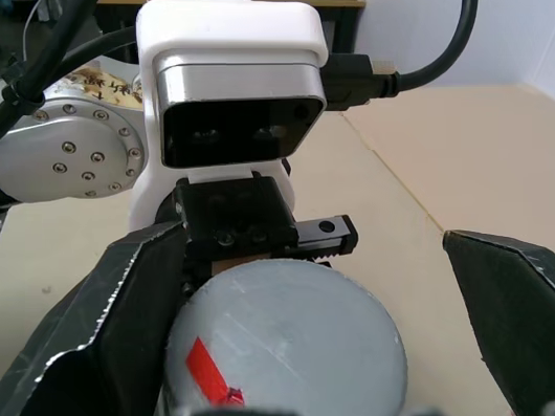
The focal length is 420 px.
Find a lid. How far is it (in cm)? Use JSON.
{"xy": [288, 352], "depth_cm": 7.6}
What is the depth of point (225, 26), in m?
0.101
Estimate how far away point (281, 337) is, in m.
0.077
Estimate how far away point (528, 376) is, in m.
0.071
